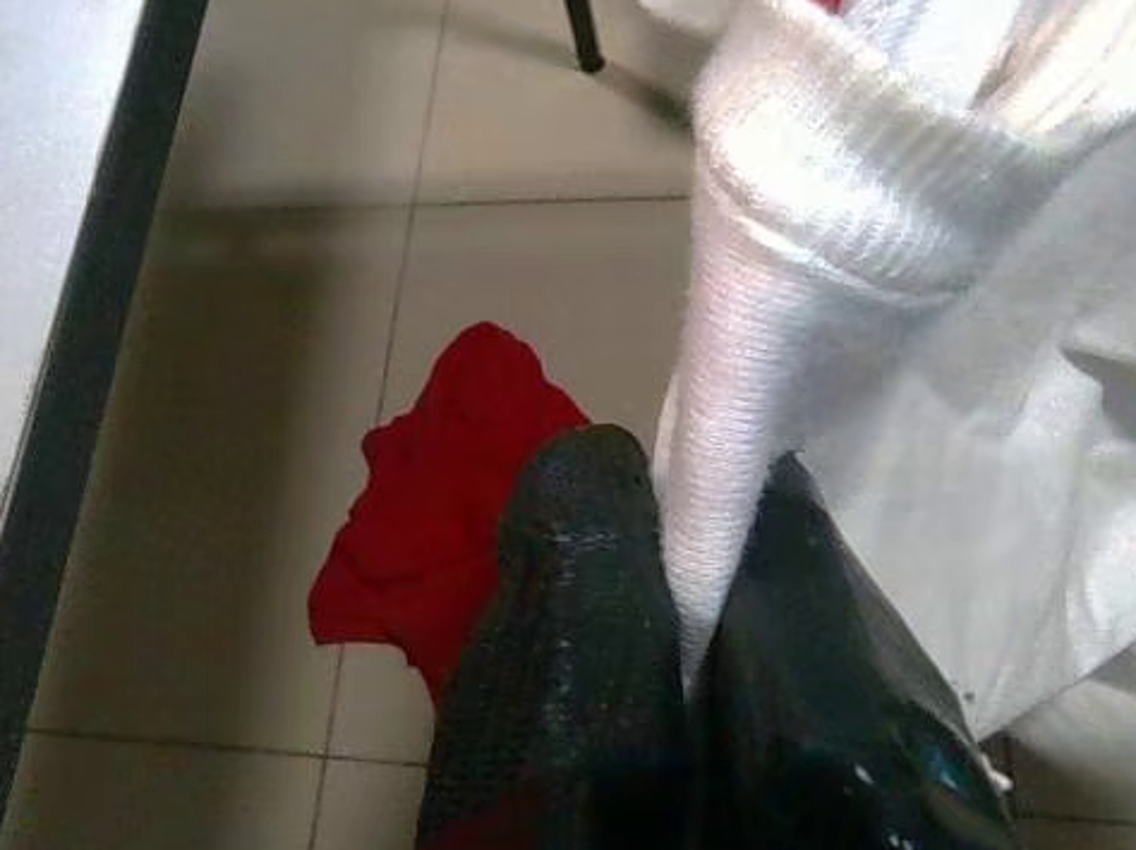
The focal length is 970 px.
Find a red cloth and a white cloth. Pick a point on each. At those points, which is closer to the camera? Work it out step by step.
Red cloth: at (408, 578), depth ≈ 88.8 cm
White cloth: at (950, 276), depth ≈ 6.4 cm
Comparison: 6.4 < 88.8
Answer: white cloth
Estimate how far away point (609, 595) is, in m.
0.064
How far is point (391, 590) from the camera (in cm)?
88.7
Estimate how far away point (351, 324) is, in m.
1.001
